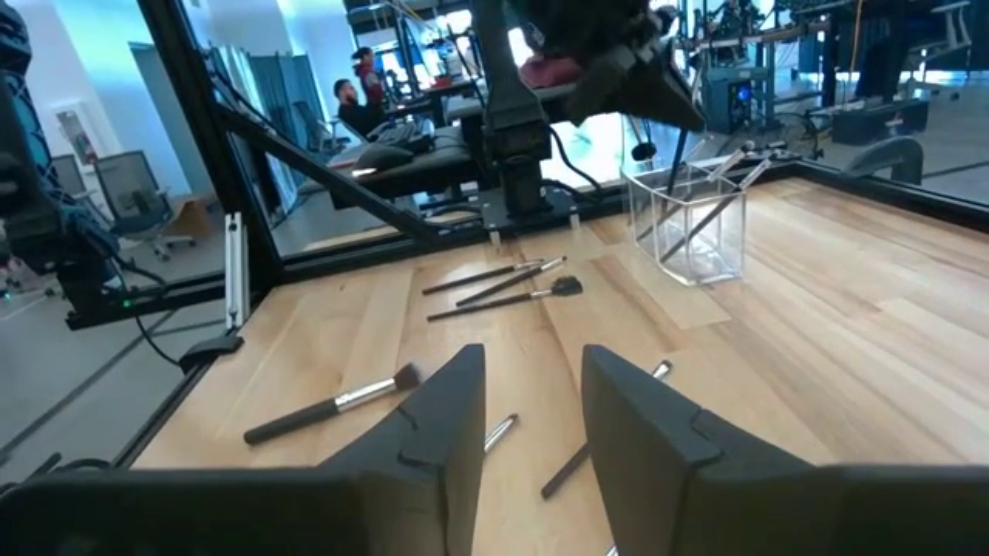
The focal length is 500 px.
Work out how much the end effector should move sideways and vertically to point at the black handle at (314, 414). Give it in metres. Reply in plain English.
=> 0.140 meters left and 0.166 meters down to line up with the black handle at (314, 414).
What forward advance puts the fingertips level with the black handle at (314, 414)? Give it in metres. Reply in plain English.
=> It's 0.216 meters.
